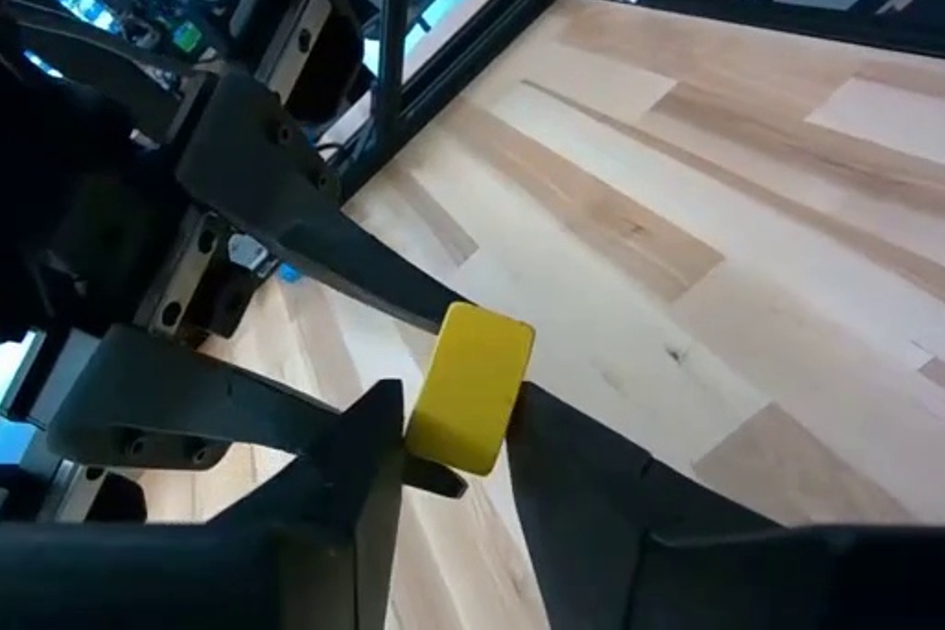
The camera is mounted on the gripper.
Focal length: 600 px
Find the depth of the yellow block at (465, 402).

Roughly 3.8 in

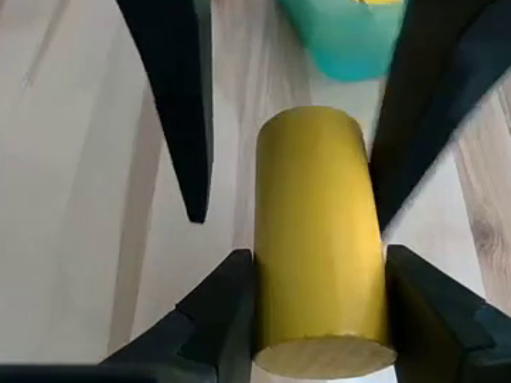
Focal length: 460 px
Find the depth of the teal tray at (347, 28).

Roughly 11.3 in

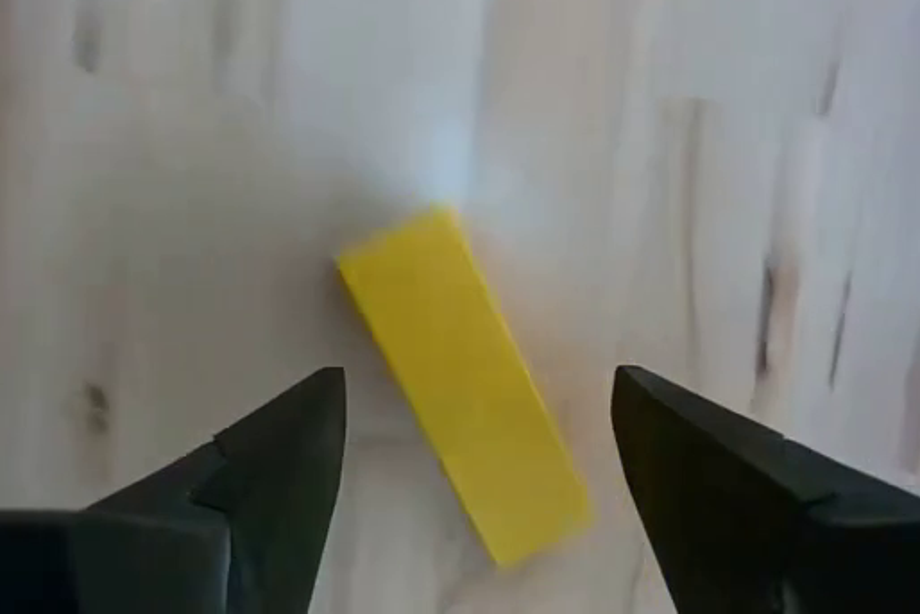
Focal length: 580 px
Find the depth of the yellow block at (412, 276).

Roughly 4.4 in

